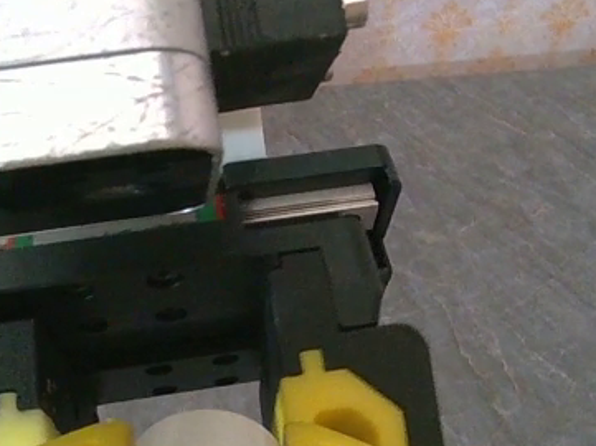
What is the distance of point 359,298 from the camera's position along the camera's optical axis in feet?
0.39

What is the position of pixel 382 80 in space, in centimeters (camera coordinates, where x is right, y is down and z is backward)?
(9.8, -16.9, -77.9)

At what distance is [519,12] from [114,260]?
0.75 meters

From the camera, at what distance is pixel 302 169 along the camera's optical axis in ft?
0.43

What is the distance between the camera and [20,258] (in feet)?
0.37

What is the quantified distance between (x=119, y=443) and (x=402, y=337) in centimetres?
5.6

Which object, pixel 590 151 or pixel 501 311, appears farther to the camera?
pixel 590 151

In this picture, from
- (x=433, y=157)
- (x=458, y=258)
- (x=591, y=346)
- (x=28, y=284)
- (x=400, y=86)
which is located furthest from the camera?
(x=400, y=86)

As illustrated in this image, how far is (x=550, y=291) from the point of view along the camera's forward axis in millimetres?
491

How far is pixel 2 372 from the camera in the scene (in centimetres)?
10.7

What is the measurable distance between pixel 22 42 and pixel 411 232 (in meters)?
0.48

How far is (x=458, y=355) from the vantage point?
17.44 inches

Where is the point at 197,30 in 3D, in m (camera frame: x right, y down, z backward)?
(-0.011, -0.020, -0.067)

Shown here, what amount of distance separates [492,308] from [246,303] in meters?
0.38

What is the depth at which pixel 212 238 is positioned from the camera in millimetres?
120

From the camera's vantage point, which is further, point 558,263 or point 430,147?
point 430,147

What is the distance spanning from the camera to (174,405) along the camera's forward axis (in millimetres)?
395

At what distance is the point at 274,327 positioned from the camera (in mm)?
117

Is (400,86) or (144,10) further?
(400,86)

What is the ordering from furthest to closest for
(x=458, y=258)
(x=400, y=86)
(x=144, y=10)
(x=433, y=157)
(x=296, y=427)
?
(x=400, y=86)
(x=433, y=157)
(x=458, y=258)
(x=296, y=427)
(x=144, y=10)

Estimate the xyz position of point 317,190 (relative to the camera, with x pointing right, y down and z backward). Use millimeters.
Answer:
(4, -7, -133)

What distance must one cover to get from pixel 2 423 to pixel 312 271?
2.37 inches

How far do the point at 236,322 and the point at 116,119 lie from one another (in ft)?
0.28
